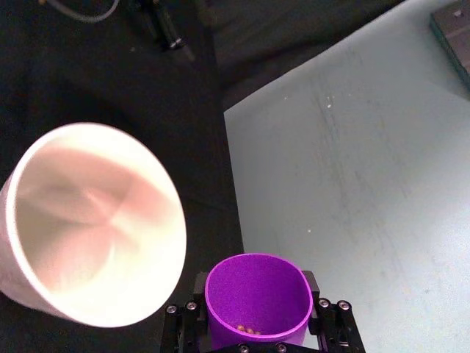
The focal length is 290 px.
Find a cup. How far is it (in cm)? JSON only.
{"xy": [93, 229], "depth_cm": 24.5}
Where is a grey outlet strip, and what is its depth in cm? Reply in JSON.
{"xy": [451, 20], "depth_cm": 67.0}
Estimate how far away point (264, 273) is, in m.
0.160
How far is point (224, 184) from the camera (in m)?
0.494
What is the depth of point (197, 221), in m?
0.403
